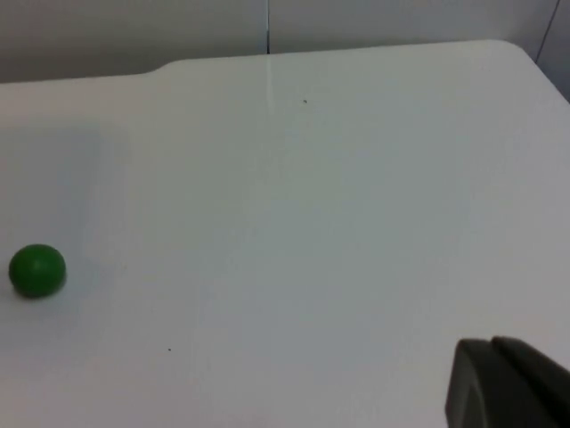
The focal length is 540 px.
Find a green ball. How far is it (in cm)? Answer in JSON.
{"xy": [38, 265], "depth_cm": 46.4}
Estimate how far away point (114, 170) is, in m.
0.59
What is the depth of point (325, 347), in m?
0.45
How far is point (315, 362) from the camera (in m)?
0.44
